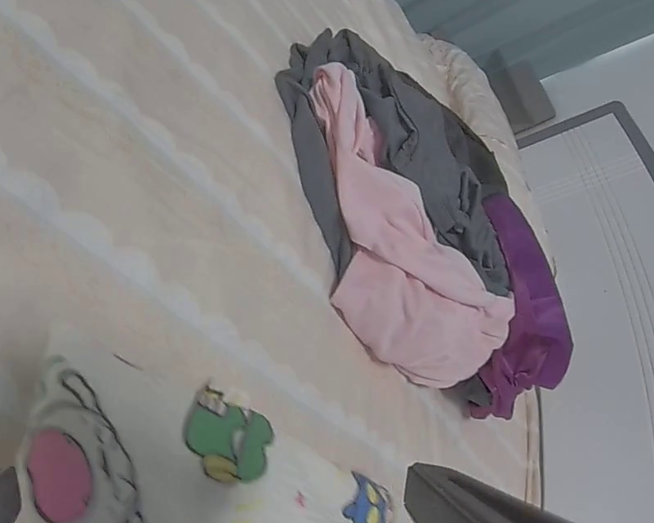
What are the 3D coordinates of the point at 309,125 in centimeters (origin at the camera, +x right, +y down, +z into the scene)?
(-1.2, -11.2, 34.4)

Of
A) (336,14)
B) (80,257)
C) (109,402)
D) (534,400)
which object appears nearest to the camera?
(109,402)

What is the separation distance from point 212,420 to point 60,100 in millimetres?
163

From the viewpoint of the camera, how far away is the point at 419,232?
0.357 meters

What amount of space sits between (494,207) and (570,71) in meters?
1.379

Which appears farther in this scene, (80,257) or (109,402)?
(80,257)

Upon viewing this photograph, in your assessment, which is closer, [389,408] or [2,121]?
[2,121]

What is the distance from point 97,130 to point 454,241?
33.0 cm

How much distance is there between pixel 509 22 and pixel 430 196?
141.5 centimetres

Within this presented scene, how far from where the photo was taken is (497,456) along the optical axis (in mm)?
618

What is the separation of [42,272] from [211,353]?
0.308 ft

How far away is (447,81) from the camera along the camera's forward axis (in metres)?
1.040

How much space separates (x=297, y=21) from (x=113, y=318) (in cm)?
40.2

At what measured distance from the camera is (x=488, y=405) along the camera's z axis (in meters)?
0.459

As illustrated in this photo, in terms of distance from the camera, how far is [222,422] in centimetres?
16.0

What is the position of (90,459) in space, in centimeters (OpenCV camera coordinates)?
(-6.8, 6.0, 10.5)

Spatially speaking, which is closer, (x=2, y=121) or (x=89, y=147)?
(x=2, y=121)

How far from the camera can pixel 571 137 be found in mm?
1242

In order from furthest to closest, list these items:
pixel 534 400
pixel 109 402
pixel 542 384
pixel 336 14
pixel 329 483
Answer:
pixel 534 400
pixel 336 14
pixel 542 384
pixel 329 483
pixel 109 402

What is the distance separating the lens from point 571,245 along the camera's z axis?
1043 millimetres

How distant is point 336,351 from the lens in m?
0.304

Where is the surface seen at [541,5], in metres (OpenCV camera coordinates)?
(0.786, -0.862, 1.319)

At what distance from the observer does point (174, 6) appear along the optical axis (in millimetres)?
262
